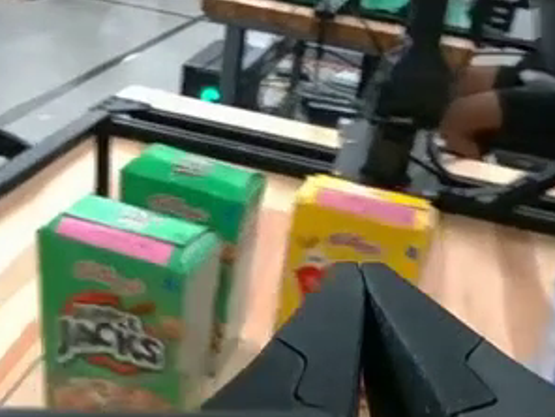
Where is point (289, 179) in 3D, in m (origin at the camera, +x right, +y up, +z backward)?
(0.016, 0.036, -0.745)

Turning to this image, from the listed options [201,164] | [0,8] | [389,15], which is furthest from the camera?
[0,8]

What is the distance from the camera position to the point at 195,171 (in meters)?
0.343

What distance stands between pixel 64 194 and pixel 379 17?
1323 millimetres

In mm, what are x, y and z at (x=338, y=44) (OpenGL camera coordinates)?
(172, 463, -1692)

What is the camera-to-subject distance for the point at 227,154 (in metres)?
0.771

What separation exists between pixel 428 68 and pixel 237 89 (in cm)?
137.8

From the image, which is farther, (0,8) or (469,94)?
(0,8)

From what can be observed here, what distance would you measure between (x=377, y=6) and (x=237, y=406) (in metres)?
1.906

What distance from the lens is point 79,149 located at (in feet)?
2.403

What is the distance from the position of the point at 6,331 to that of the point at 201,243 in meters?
0.249

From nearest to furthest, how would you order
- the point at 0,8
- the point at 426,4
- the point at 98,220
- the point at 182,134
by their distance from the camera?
the point at 98,220 < the point at 426,4 < the point at 182,134 < the point at 0,8

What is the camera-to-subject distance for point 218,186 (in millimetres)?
336

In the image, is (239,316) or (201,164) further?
(239,316)

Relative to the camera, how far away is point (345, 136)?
819 mm

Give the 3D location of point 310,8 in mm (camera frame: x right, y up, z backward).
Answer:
(97, 587, -1762)

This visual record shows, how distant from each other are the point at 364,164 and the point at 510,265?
0.673 feet

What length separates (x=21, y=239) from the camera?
563 mm

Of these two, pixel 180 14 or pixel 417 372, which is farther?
pixel 180 14

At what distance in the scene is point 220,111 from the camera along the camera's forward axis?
0.895 metres

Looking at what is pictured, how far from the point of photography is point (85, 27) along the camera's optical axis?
446.5cm

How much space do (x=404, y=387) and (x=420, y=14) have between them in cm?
61.8

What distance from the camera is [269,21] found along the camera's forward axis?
67.90 inches
